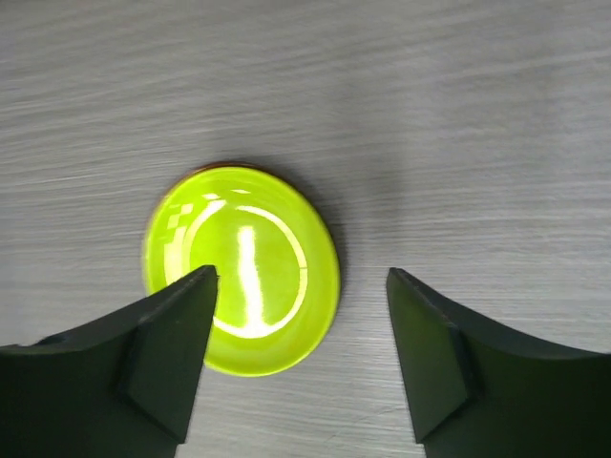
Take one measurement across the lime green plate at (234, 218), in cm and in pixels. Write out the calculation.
True span ~ 14.9 cm
Edge pixels: (179, 184), (311, 352)
Apparent span = sqrt((311 - 179)**2 + (352 - 184)**2) = 214 px
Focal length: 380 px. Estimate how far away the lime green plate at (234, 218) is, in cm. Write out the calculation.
Distance from the camera = focal length * true span / apparent span = 380 * 14.9 / 214 = 26.5 cm
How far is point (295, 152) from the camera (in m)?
0.263
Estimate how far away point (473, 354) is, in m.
0.072
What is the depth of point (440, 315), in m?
0.093
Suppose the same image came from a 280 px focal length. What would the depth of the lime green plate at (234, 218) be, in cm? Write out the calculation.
Distance from the camera = focal length * true span / apparent span = 280 * 14.9 / 214 = 19.5 cm
